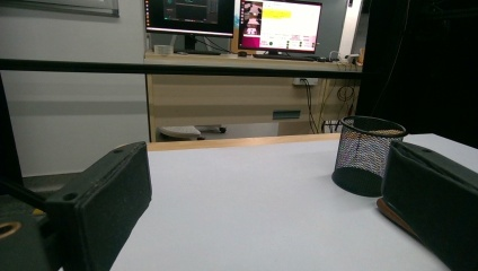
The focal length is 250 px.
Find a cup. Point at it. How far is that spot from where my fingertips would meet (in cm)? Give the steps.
Where the fingertips would meet: pixel (260, 151), depth ≈ 11.4 cm
Cup: pixel (365, 154), depth ≈ 33.6 cm
Forward = object depth − fingertip depth = 33.6 − 11.4 = 22.2 cm
Right of the fingertips ≈ 16.4 cm
Down from the fingertips ≈ 1.8 cm
Straight-line distance = √(forward² + right² + down²) = √(22.2² + 16.4² + 1.8²) = 27.7 cm
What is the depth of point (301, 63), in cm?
159.8
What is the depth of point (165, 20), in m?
1.643
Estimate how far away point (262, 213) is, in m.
0.303
